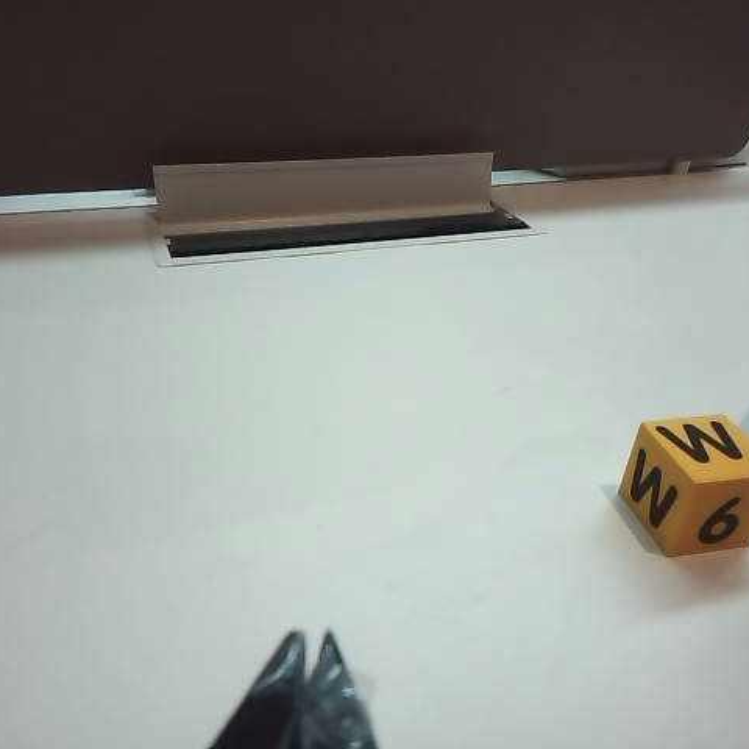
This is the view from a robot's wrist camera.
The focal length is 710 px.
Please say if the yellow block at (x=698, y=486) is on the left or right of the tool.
Right
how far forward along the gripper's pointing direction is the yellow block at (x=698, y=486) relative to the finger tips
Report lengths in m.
0.204m
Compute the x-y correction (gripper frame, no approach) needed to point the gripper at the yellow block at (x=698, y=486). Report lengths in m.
0.157m to the right, 0.128m down
